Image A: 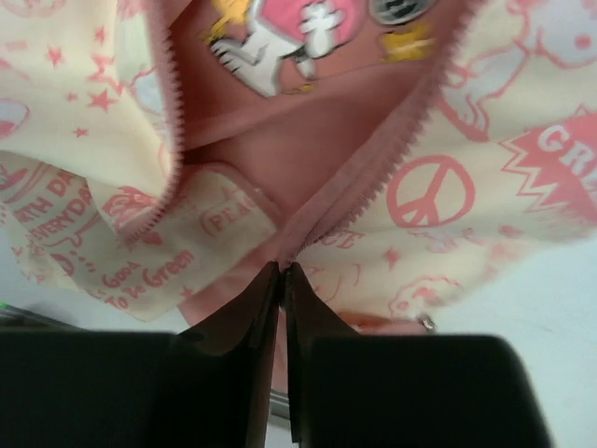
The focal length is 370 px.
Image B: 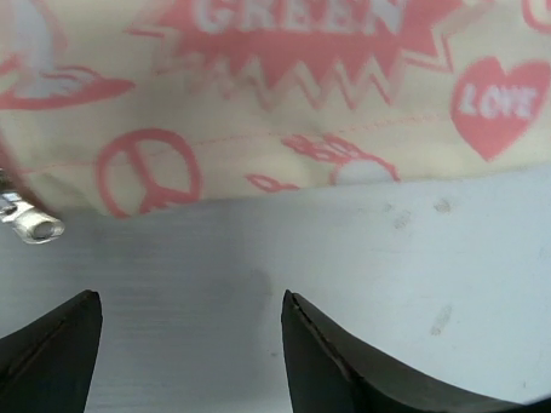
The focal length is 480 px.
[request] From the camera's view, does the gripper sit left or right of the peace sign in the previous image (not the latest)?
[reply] Left.
